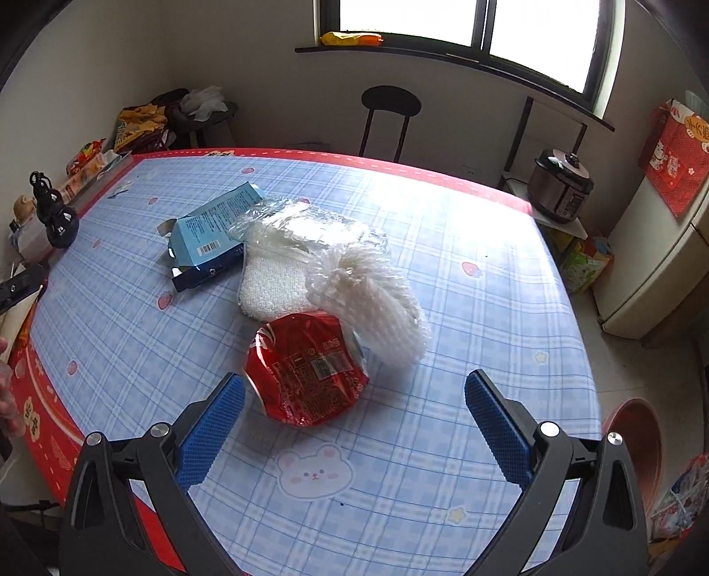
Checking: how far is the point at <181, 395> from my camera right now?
23.3 cm.
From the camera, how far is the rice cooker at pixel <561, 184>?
76.0 cm.
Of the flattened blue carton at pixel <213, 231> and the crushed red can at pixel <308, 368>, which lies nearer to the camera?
The crushed red can.
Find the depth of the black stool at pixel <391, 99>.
83.8 cm.
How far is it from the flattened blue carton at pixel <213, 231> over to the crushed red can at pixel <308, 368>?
24.7 cm.
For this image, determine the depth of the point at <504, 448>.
7.0 cm.
